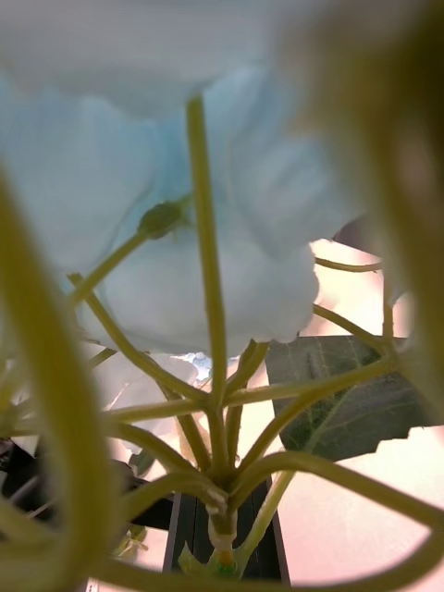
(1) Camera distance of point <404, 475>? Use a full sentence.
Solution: Point <404, 475> has a depth from the camera of 42.5 centimetres.
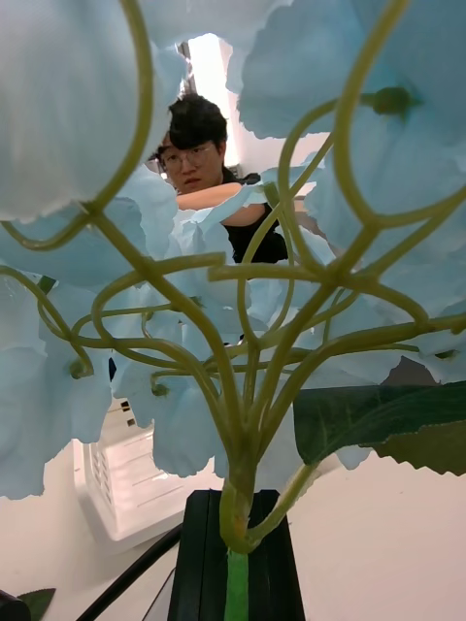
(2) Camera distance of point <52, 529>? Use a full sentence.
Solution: Point <52, 529> has a depth from the camera of 57.8 centimetres.
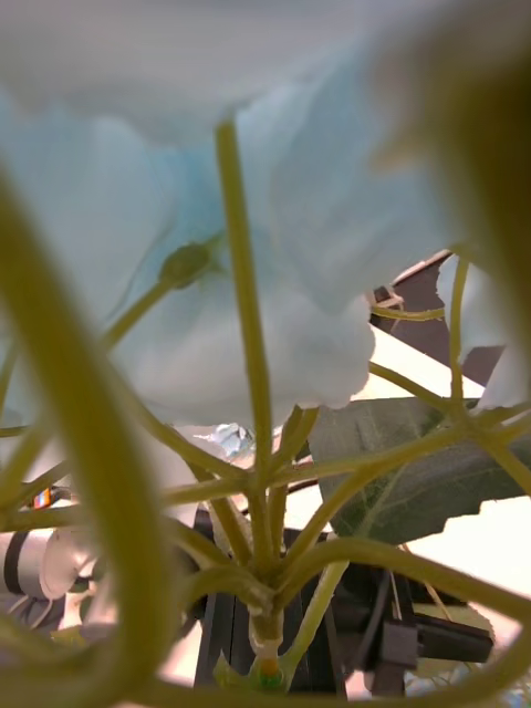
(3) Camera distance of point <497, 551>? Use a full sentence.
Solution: Point <497, 551> has a depth from the camera of 47.4 centimetres.
